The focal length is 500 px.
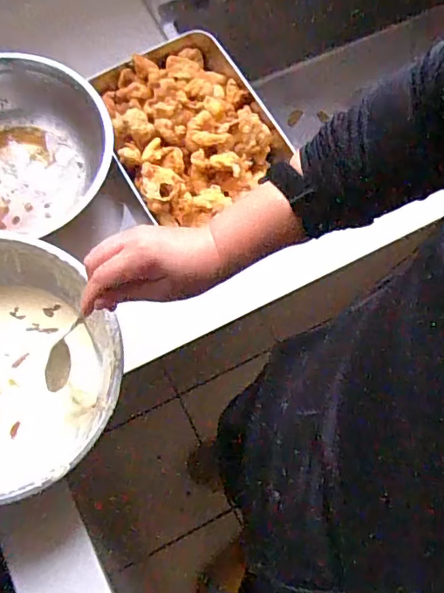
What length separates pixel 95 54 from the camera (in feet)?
2.646

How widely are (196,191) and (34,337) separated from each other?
0.253m

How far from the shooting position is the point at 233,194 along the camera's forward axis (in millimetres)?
606

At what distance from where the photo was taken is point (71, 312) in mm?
552

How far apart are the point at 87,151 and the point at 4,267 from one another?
18.3cm

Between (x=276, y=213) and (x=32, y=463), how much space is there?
1.121 ft

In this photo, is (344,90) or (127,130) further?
(344,90)

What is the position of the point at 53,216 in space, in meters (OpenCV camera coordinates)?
(-0.203, -0.097, 0.590)

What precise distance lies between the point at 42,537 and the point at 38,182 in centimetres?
40.0

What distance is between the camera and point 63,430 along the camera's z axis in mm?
509

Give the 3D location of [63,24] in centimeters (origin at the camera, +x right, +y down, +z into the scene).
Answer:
(-24.3, -41.7, 75.2)

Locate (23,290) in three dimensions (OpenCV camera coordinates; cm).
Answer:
(-22.2, -0.7, 54.7)

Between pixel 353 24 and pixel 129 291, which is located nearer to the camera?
pixel 129 291

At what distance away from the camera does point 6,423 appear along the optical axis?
507 mm

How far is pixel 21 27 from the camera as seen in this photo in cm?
74.2

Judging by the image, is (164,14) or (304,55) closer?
(164,14)

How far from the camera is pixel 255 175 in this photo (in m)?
0.621

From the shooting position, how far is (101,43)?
0.790 m

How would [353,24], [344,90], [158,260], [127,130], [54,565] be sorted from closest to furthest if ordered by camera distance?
[158,260] < [54,565] < [127,130] < [353,24] < [344,90]

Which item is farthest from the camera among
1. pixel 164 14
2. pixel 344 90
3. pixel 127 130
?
pixel 344 90

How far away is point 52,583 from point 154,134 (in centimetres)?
49.5

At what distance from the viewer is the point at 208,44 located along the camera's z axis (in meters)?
0.639

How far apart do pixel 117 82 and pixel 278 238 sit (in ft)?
1.125
